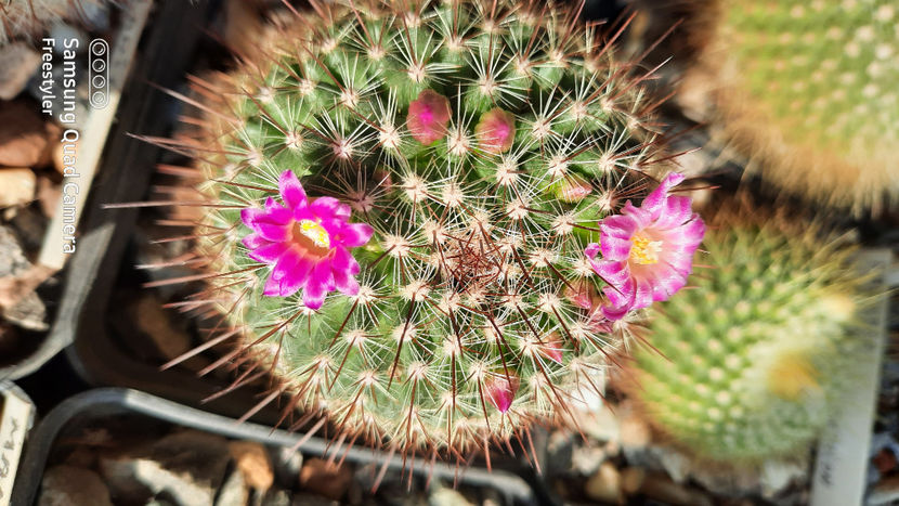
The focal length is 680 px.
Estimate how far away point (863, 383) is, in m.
0.127
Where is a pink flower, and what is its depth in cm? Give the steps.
Position in the image: (647, 249)
Opposite edges: (604, 315), (682, 174)
Apparent size = √((682 − 604)² + (315 − 174)²) = 161 px
Real size ≈ 1.8 cm
Depth = focal length × real size / apparent size = 680 × 1.8 / 161 = 7.6 cm
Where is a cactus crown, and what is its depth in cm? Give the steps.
Position in the image: (753, 345)
Opposite edges: (686, 446), (822, 241)
Apparent size = √((822 − 686)² + (446 − 241)²) = 246 px
Real size ≈ 4.0 cm
Depth = focal length × real size / apparent size = 680 × 4.0 / 246 = 11.1 cm
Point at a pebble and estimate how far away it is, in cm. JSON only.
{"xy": [325, 478], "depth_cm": 11.8}
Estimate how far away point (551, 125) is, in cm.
8.1
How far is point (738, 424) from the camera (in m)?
0.112
